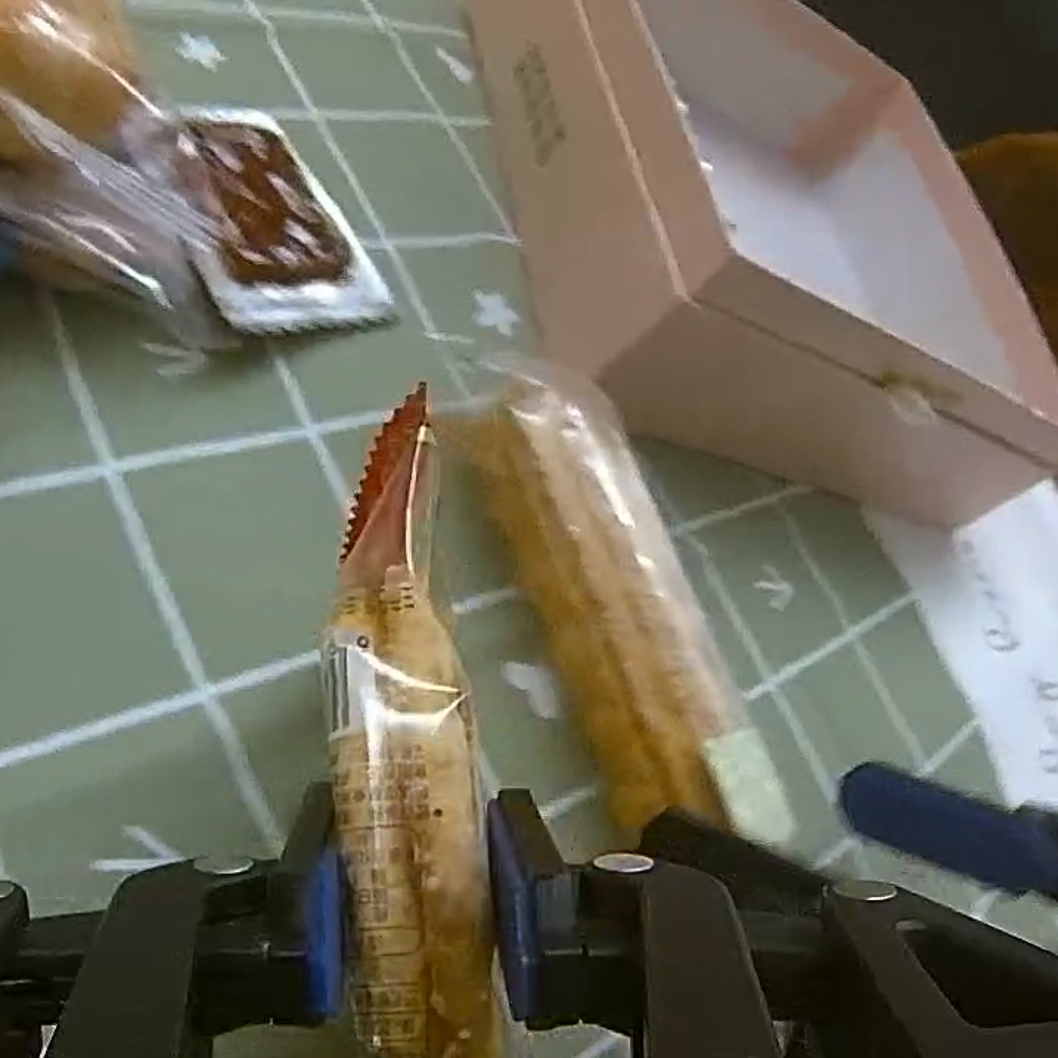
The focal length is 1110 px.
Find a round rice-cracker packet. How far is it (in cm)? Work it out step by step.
Pixel: (400, 744)
Opposite edges: (329, 771), (479, 747)
Span in the image = sqrt((479 - 329)**2 + (771 - 747)**2) = 152 px
Actual span ~ 1.9 cm
Distance from the camera = focal length * actual span / span in the image = 1110 * 1.9 / 152 = 13.9 cm
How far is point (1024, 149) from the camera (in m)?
0.689
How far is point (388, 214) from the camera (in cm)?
29.1
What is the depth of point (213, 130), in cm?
25.5
